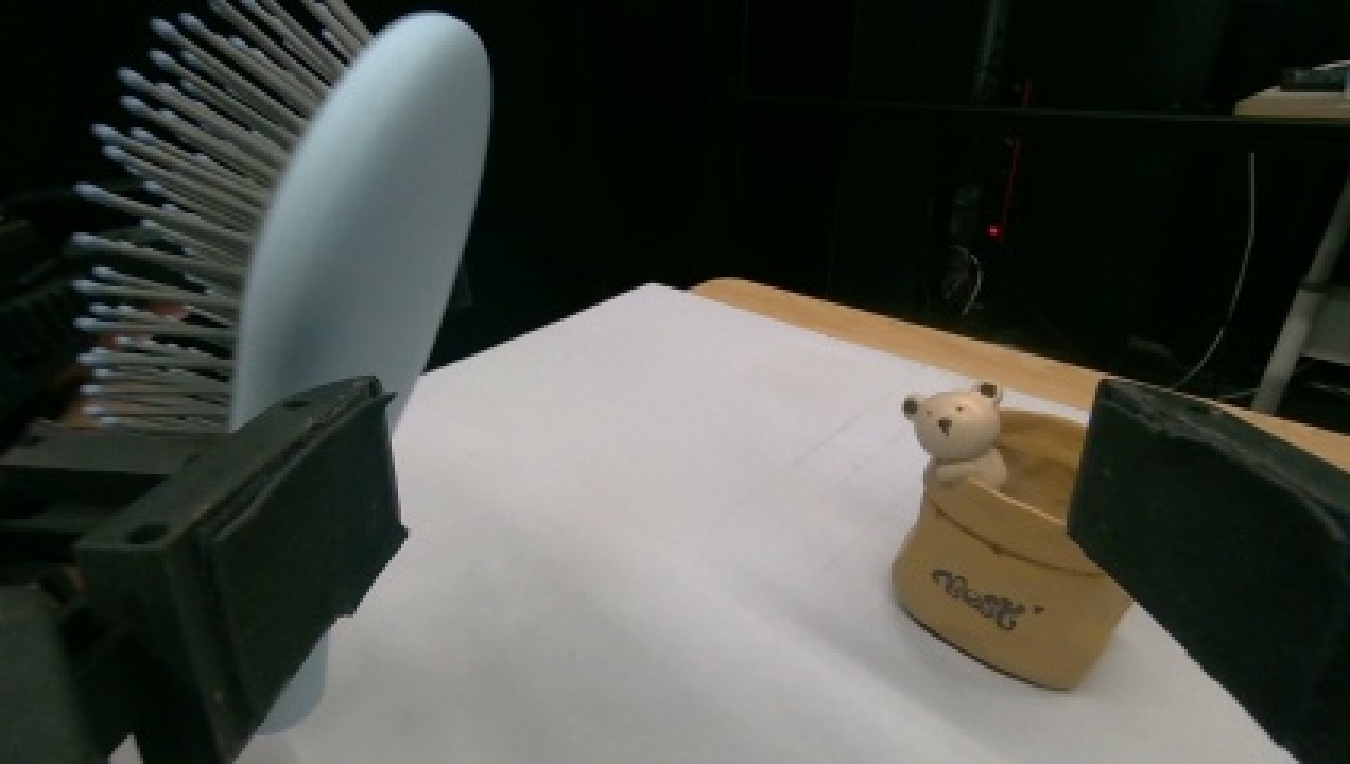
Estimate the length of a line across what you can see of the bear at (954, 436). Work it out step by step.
Physical size ≈ 3.0 cm
Edge pixels: (953, 394), (956, 480)
Size in the image = √((956 − 953)² + (480 − 394)²) = 86 px
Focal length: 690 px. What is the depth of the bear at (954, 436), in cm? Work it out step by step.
Distance = focal length × physical size ÷ size in the image = 690 × 3.0 ÷ 86 = 24.1 cm
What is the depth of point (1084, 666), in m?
0.244
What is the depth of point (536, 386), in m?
0.480
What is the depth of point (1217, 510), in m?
0.070
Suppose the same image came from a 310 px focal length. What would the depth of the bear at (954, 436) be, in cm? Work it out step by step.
Distance = focal length × physical size ÷ size in the image = 310 × 3.0 ÷ 86 = 10.8 cm
